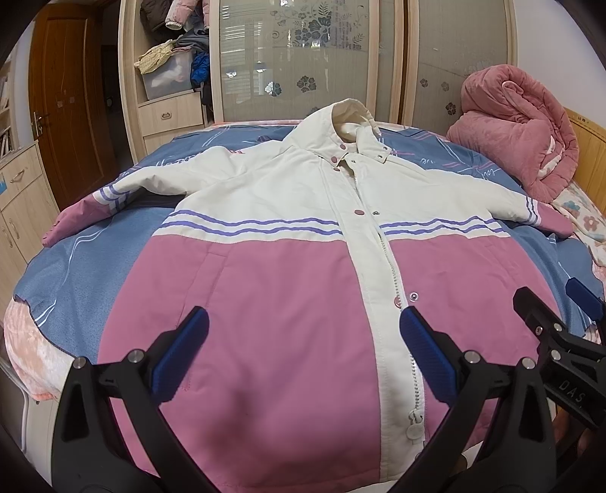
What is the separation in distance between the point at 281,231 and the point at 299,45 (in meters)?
1.07

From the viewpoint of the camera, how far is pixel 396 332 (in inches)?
7.01

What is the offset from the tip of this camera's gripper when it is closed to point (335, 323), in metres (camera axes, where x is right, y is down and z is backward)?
(0.026, 0.033, -0.053)

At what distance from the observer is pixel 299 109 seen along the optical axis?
3.403 feet

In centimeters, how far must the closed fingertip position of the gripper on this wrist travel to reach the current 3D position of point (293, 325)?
5.9

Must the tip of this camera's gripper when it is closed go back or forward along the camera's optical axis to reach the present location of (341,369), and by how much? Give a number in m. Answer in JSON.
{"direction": "forward", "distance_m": 0.025}

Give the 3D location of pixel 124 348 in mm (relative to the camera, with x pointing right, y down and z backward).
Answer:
(-154, 91, -139)

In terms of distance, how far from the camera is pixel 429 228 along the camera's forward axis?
291 millimetres

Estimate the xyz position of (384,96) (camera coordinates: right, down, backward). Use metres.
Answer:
(0.423, -0.767, -1.007)

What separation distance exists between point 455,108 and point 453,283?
52.97 inches

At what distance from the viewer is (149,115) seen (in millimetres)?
1009

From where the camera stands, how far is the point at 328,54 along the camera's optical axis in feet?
2.80

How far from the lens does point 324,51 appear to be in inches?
33.24

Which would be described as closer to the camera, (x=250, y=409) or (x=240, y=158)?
(x=250, y=409)

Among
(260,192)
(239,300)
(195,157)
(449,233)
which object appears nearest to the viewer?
(239,300)

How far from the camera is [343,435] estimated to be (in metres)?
0.12

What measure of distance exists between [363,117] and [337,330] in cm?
67.7

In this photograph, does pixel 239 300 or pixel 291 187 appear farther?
pixel 291 187

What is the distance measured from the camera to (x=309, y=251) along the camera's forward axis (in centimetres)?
24.6

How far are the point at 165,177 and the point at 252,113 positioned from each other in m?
0.93

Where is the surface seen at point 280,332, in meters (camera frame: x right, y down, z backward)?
(-0.019, 0.071, -0.174)

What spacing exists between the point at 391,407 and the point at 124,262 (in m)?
0.32

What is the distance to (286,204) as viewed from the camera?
1.097ft

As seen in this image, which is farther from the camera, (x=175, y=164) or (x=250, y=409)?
(x=175, y=164)

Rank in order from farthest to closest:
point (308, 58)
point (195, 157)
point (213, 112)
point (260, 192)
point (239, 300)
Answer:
point (213, 112) > point (308, 58) > point (195, 157) > point (260, 192) > point (239, 300)

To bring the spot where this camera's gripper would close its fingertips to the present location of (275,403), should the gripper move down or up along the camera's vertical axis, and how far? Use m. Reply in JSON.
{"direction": "down", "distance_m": 0.079}

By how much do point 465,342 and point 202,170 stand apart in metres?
0.46
